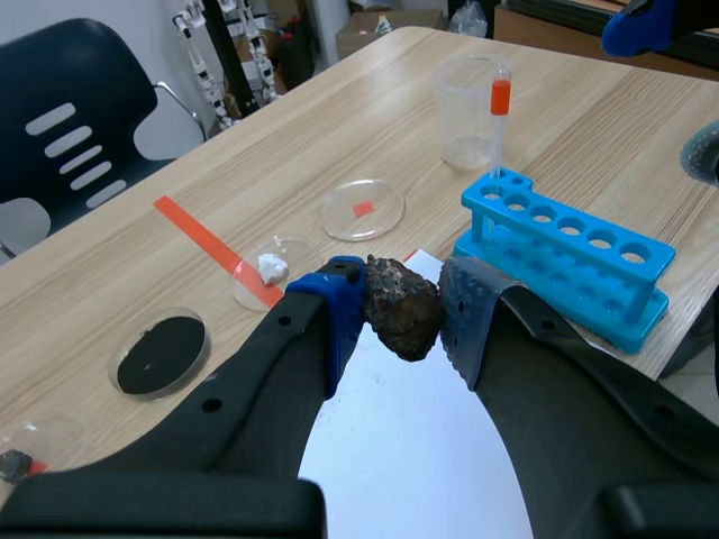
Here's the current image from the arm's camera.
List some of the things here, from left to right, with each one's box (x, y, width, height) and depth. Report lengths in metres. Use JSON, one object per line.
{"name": "dark blue chair", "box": [0, 19, 207, 215], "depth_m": 0.988}
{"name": "clear petri dish", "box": [0, 414, 90, 91], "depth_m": 0.349}
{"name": "clear petri dish", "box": [108, 308, 103, 92], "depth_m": 0.388}
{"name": "black powder", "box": [117, 317, 89, 78], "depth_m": 0.385}
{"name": "red paper strip", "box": [154, 197, 129, 111], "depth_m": 0.437}
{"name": "clear petri dish", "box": [229, 236, 93, 75], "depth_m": 0.425}
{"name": "white powder", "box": [257, 254, 32, 31], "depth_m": 0.418}
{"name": "white paper sheet", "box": [300, 326, 233, 213], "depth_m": 0.300}
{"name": "clear petri dish", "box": [320, 179, 84, 62], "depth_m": 0.471}
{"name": "cardboard box", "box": [337, 10, 107, 48], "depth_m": 1.981}
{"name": "clear plastic cup", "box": [434, 57, 65, 111], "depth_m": 0.489}
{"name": "blue test tube rack", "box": [454, 168, 221, 186], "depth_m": 0.347}

